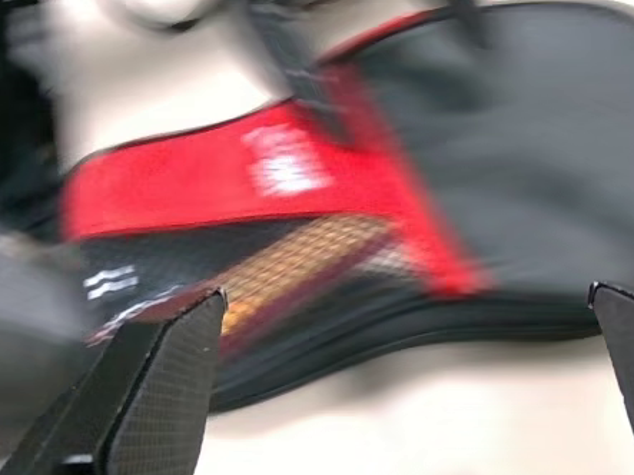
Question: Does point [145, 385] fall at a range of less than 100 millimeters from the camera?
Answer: yep

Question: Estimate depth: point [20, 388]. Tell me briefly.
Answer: Measured from the camera, point [20, 388] is 415 millimeters away.

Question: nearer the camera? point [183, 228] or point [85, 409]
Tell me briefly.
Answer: The nearer to the camera, of point [183, 228] and point [85, 409], is point [85, 409].

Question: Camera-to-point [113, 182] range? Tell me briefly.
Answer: In this image, the depth of point [113, 182] is roughly 236 millimeters.

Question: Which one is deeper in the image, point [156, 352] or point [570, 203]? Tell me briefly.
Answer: Of point [570, 203] and point [156, 352], the one with the larger depth is point [570, 203].

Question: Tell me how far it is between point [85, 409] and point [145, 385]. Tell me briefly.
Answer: In the real scene, point [85, 409] and point [145, 385] are separated by 7 millimeters, point to point.

